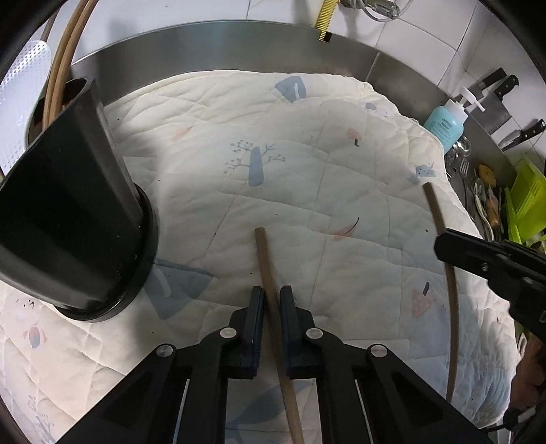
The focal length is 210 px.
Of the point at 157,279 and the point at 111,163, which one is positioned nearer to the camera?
the point at 111,163

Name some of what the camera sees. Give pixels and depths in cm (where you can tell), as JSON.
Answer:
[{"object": "green rack", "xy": [526, 202]}, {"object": "black utensil holder", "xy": [74, 218]}, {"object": "brown chopstick", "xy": [266, 259], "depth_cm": 13.4}]

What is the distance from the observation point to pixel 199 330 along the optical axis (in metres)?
0.110

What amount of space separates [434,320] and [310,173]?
0.175 metres

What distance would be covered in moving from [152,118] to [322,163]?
0.584 ft

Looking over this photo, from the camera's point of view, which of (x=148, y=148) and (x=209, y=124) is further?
(x=209, y=124)

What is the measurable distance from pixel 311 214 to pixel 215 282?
86 mm

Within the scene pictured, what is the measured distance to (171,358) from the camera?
0.201ft

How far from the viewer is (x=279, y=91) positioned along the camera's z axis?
0.212 meters

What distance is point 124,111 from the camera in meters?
0.140

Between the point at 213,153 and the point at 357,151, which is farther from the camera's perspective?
the point at 357,151

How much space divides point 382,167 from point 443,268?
13.0 centimetres

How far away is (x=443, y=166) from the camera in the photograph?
0.236m

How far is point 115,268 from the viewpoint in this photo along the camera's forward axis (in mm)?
90

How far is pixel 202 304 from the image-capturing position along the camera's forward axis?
0.117 meters

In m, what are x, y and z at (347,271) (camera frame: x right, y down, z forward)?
(0.053, 0.024, 0.143)

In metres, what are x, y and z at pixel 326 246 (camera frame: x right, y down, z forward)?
(0.039, 0.007, 0.150)

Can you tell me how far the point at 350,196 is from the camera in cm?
17.7
